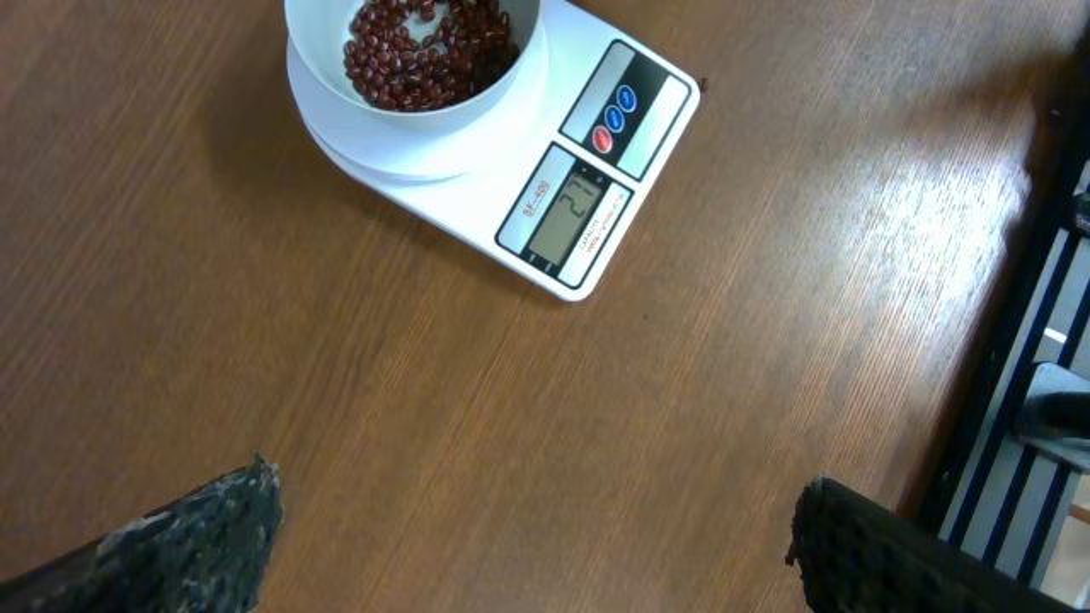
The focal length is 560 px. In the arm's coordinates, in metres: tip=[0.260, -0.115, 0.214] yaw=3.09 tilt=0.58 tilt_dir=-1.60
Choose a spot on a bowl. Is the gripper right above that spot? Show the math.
Bowl: at (324, 24)
Going straight down, the gripper lands at: (549, 416)
Gap right in the picture ≈ -0.114 m
Gap up in the picture ≈ 0.198 m
Picture right, in the arm's axes = (cos(yaw), sin(yaw)) = (cos(3.09), sin(3.09)) = (-0.999, 0.052)
Picture up, in the arm's axes = (-sin(yaw), cos(yaw)) = (-0.052, -0.999)
Move = gap right × picture right + gap up × picture up = -0.114 × (-0.999, 0.052) + 0.198 × (-0.052, -0.999) = (0.104, -0.204) m
New position = tip + move = (0.260, -0.115) + (0.104, -0.204) = (0.364, -0.319) m
Length of the move = √(0.104² + (-0.204)²) = 0.229 m
Lined up (within 0.02 m)? 0.229 ≥ 0.02, so no
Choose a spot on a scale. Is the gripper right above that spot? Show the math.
Scale: at (532, 181)
Going straight down, the gripper lands at: (549, 416)
Gap right in the picture ≈ -0.011 m
Gap up in the picture ≈ 0.132 m
Picture right, in the arm's axes = (cos(yaw), sin(yaw)) = (cos(3.09), sin(3.09)) = (-0.999, 0.052)
Picture up, in the arm's axes = (-sin(yaw), cos(yaw)) = (-0.052, -0.999)
Move = gap right × picture right + gap up × picture up = -0.011 × (-0.999, 0.052) + 0.132 × (-0.052, -0.999) = (0.004, -0.132) m
New position = tip + move = (0.260, -0.115) + (0.004, -0.132) = (0.264, -0.247) m
Length of the move = √(0.004² + (-0.132)²) = 0.132 m
Lined up (within 0.02 m)? 0.132 ≥ 0.02, so no
